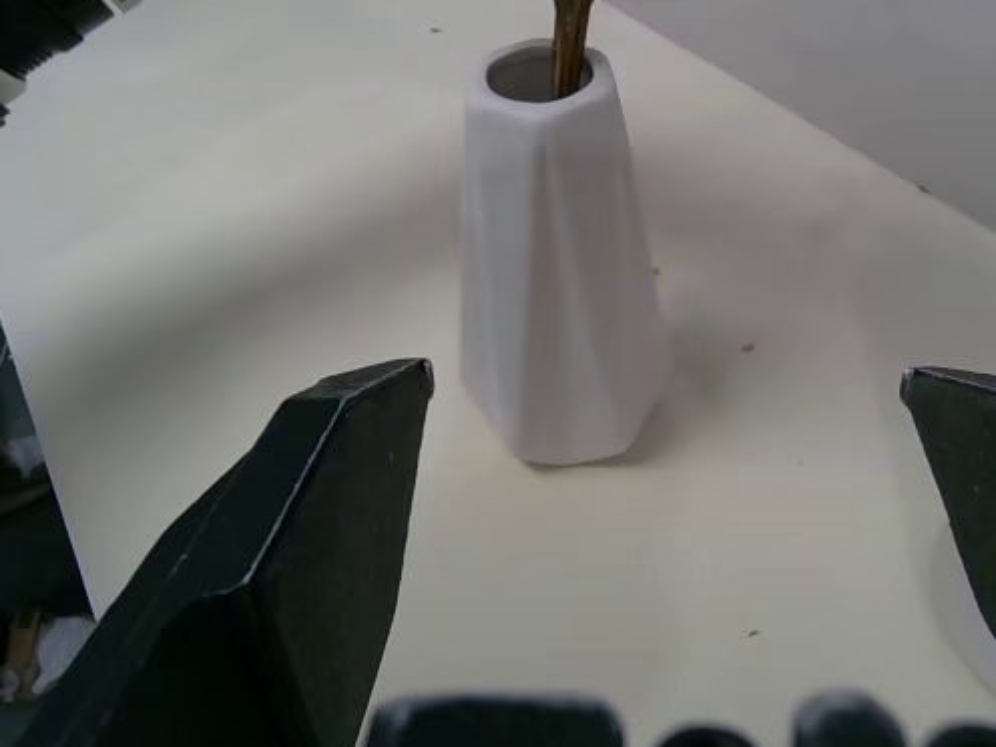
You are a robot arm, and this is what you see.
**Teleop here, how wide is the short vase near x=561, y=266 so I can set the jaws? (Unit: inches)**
around 2.3 in

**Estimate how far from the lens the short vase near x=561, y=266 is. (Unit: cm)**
around 23.5 cm

